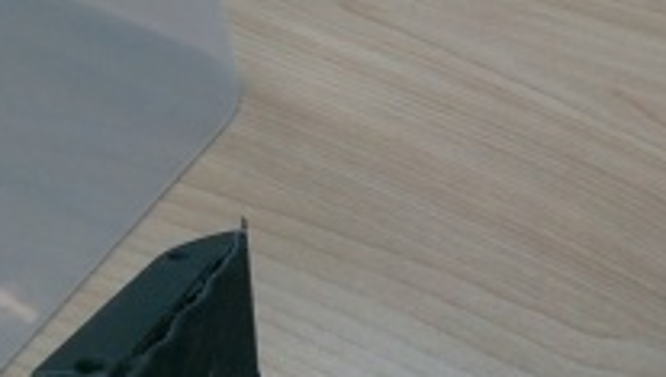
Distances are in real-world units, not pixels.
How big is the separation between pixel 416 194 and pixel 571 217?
5.1 cm

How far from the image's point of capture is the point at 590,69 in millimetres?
256

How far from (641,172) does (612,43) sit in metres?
0.066

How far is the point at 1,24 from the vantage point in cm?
16.6

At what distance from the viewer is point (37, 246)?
0.202 meters

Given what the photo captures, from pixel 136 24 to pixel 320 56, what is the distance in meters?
0.087

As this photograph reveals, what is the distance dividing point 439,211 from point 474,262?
0.022m

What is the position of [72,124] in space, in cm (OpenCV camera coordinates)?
(-6.6, -1.6, 19.6)

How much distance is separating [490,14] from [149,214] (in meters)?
0.151

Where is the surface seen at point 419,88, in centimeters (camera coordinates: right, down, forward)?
(3.3, -3.7, 25.8)

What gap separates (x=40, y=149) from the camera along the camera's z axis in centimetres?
19.0

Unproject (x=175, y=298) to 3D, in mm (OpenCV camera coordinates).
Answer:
(-17, 12, 80)

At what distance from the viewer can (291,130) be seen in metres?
0.252

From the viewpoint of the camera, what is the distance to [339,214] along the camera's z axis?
0.745 ft

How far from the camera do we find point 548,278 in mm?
204

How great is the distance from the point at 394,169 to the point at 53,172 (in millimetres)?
101

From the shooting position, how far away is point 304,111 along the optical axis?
0.257 meters

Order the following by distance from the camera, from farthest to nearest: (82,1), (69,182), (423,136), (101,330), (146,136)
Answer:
(423,136), (146,136), (69,182), (82,1), (101,330)

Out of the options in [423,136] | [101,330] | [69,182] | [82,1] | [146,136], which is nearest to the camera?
[101,330]

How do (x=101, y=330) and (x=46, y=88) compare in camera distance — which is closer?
(x=101, y=330)

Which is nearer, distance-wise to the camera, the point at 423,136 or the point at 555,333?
the point at 555,333

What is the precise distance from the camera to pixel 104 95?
202 millimetres
